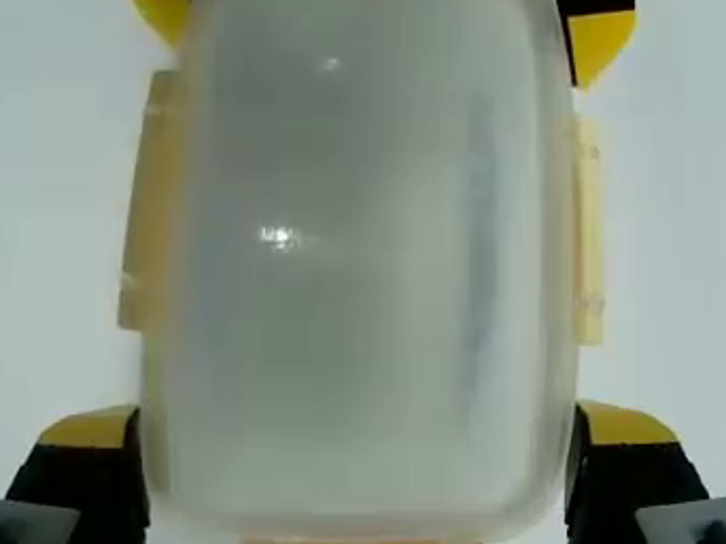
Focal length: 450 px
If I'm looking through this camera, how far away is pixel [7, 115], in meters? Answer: Around 0.150 meters.
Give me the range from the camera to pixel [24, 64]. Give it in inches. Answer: I'd say 5.9 inches.
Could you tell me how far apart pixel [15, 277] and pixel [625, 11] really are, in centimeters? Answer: approx 23.7 centimeters
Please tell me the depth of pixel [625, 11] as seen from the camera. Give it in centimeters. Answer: About 8.8 centimeters from the camera.
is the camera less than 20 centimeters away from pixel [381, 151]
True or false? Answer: True.
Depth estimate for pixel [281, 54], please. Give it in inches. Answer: Estimated at 4.3 inches.
